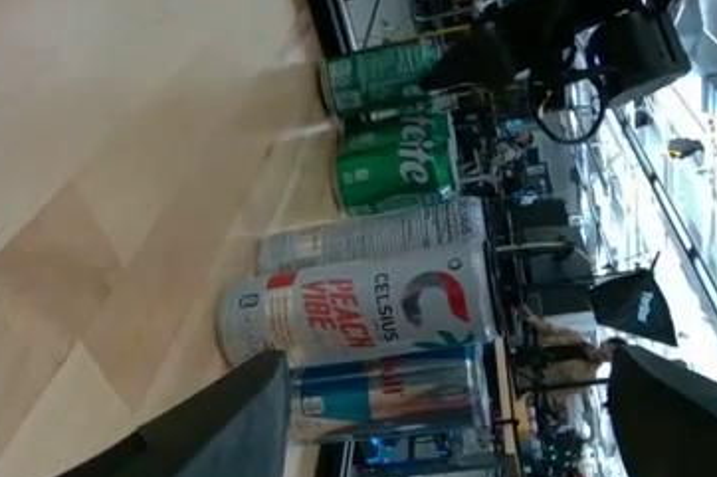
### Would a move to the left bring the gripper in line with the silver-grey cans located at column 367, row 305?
yes

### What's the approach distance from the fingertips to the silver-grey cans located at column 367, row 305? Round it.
It's 9in.

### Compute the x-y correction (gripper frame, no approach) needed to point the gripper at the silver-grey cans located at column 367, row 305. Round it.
It's 1in left and 3in down in the gripper's frame.

